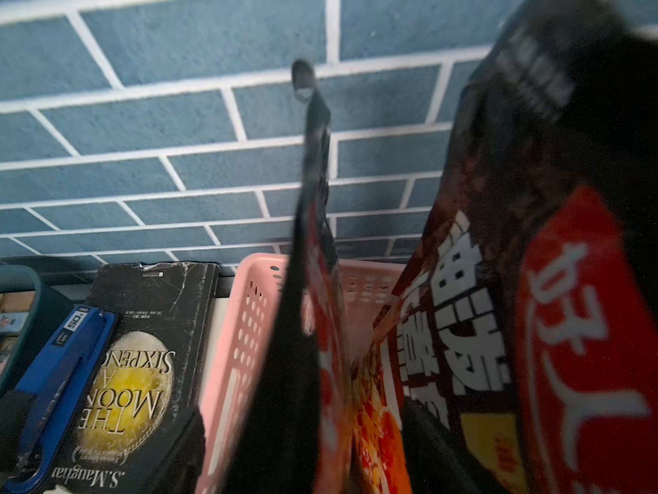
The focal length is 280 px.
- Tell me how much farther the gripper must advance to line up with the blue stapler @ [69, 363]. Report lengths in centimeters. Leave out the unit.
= 12.9
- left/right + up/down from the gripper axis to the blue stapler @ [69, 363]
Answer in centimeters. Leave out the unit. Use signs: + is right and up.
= [-21.7, -11.4]
